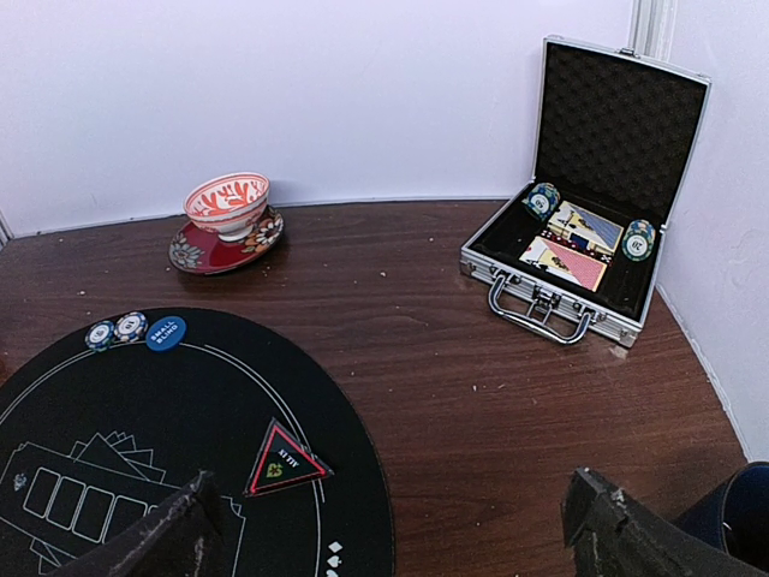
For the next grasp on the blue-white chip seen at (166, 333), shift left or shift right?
Left!
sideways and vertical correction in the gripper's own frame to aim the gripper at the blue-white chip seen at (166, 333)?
Aligning the claw with the blue-white chip seen at (166, 333) in gripper coordinates takes 9.4 inches to the left and 4.4 inches down.
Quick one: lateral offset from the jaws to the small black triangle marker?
Just about 3.2 inches to the left.
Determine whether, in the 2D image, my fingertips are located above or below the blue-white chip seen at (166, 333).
In the 2D image, the fingertips are below the blue-white chip seen at (166, 333).
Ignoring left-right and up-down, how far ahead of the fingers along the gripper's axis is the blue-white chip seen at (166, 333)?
Roughly 10.5 inches ahead of the tips.
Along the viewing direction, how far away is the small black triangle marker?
The small black triangle marker sits about 11.1 inches away.
